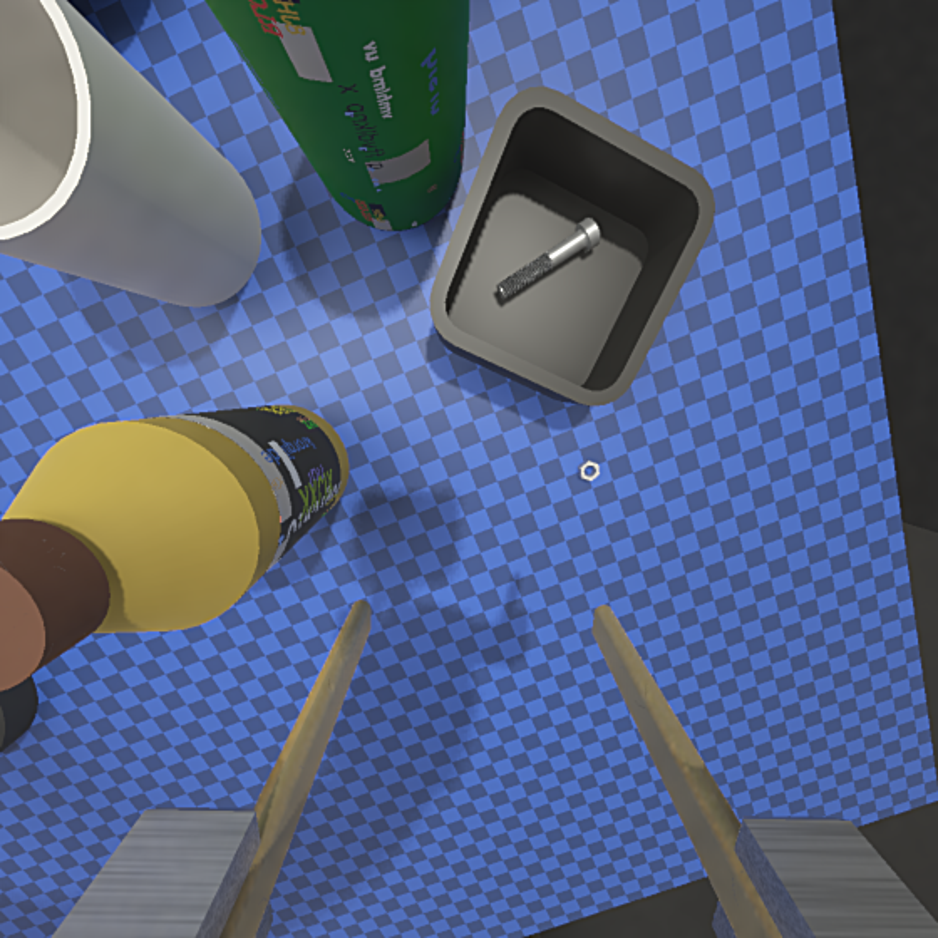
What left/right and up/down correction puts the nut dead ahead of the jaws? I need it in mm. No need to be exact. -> 64 millimeters to the right and 18 millimeters up, then it's aligned.
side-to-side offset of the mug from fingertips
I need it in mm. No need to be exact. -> From here, 102 millimeters to the left.
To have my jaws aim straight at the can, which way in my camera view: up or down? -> Up, in the image.
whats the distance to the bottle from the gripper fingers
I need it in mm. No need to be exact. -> Around 88 millimeters to the bottle.
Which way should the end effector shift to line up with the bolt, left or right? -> Should be right.
